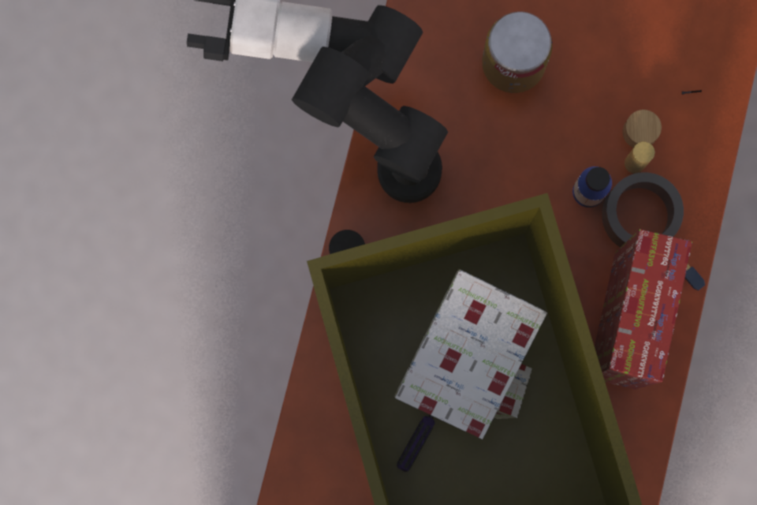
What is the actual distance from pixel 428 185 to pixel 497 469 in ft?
1.263

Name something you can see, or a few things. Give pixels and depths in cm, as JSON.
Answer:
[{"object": "book", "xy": [470, 353], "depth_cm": 185.1}, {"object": "screwdriver", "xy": [415, 443], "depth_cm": 194.7}]

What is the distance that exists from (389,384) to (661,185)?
0.445m

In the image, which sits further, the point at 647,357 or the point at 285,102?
the point at 285,102

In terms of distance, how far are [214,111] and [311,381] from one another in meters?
0.845

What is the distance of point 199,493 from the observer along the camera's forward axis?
101.95 inches

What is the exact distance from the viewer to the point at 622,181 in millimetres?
1963

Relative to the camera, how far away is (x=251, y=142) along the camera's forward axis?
8.769 feet

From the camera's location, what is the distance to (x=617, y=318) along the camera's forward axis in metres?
1.805

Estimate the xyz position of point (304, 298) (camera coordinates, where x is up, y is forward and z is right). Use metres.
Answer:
(-0.081, 2.633, -0.130)

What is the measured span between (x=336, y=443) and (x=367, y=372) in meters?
0.103

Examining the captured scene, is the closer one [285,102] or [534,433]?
[534,433]

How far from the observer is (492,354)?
1.853 metres

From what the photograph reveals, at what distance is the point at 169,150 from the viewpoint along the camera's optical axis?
105.22 inches

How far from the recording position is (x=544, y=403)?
1970mm

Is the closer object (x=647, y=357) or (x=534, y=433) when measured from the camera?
(x=647, y=357)

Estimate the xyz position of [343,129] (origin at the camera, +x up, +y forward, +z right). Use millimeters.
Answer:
(221, 2674, -63)

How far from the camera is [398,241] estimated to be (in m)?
1.782
